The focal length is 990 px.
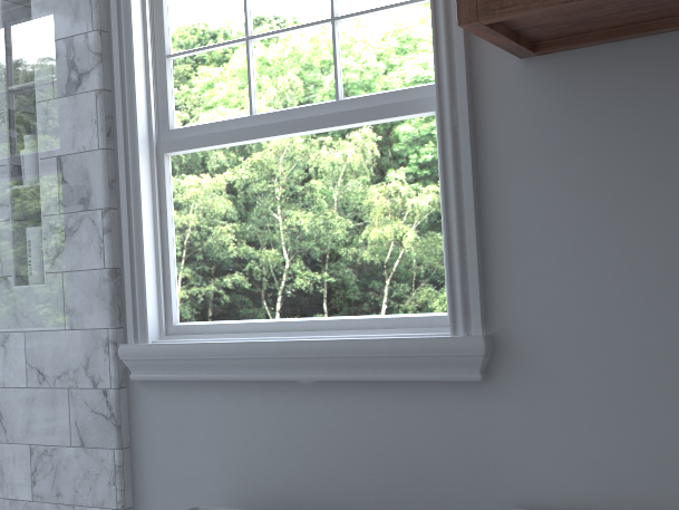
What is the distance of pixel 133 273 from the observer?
2610 millimetres

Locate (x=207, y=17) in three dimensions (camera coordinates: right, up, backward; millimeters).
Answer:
(-2112, 3812, -15785)

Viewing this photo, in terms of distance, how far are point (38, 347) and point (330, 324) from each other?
10.5 ft

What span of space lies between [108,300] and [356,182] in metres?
12.4

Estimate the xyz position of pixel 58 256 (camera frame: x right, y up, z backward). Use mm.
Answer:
(-1593, -6, -5501)

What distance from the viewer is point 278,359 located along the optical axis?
237 centimetres

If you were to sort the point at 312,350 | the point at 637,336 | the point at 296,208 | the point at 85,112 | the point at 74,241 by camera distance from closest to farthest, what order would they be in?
the point at 637,336 < the point at 312,350 < the point at 74,241 < the point at 85,112 < the point at 296,208

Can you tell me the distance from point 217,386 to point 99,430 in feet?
9.53

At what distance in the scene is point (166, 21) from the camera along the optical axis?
2.67 meters

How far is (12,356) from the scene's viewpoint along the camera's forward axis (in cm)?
507

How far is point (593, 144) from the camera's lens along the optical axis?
2061 mm

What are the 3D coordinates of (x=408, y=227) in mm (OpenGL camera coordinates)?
(1005, 409, -14687)

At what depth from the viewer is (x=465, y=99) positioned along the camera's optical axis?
2.16 meters

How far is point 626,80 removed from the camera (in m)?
2.03

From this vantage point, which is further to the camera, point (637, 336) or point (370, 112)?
point (370, 112)

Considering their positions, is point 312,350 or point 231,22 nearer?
point 312,350

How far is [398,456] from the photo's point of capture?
2262mm

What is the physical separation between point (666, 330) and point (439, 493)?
60cm

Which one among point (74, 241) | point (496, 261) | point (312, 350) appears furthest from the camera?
point (74, 241)

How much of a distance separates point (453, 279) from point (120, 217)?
98cm

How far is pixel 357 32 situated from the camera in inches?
610

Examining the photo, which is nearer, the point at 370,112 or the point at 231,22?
the point at 370,112

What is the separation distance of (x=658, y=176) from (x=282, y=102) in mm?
13666
